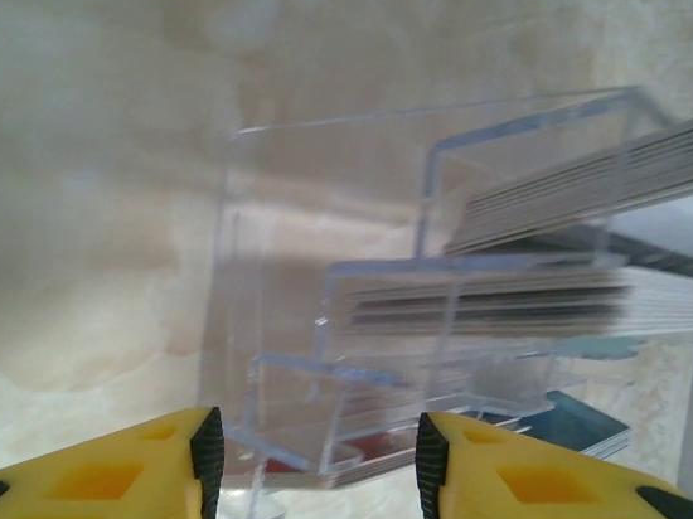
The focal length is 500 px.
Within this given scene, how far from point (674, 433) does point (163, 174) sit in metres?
0.611

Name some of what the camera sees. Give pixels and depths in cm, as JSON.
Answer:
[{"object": "tray", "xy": [299, 198], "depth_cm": 15.1}]

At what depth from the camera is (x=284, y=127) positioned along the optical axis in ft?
0.471

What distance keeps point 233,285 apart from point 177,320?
0.062 feet

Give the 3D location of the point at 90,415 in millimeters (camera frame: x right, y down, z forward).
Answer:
(-62, 37, 115)

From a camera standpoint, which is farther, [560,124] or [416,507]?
[560,124]

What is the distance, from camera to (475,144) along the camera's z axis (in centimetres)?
20.9

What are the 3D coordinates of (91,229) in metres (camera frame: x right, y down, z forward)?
(-0.059, -0.007, 0.110)

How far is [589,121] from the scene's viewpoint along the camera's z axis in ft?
0.948

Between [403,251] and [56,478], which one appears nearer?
[56,478]

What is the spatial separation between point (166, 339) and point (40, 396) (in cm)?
3.1

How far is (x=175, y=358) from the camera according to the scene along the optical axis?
0.424 ft

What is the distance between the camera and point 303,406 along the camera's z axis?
162 millimetres

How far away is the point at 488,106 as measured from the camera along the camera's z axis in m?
0.215

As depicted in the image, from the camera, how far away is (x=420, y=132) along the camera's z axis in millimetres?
186

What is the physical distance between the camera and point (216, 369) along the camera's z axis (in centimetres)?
13.9

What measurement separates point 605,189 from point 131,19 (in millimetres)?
104

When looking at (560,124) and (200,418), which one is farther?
(560,124)
